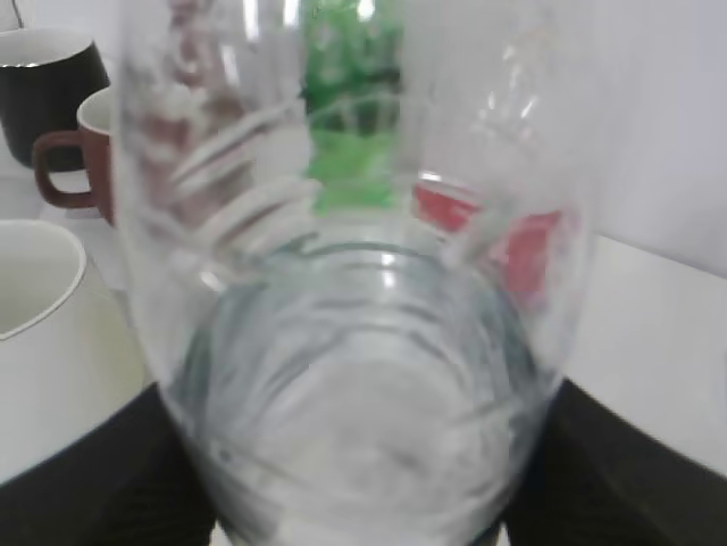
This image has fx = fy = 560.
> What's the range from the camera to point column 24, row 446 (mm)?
~236 mm
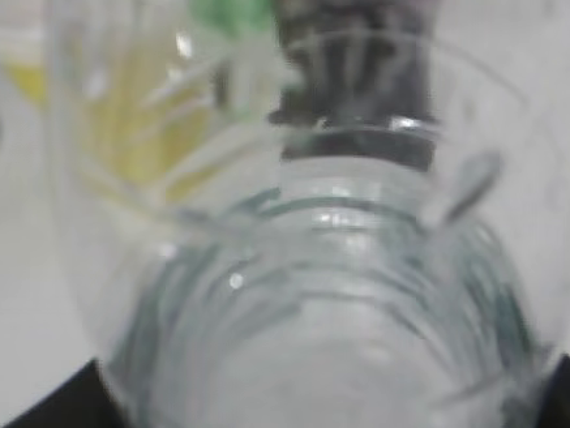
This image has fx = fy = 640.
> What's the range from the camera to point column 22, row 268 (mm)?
~231 mm
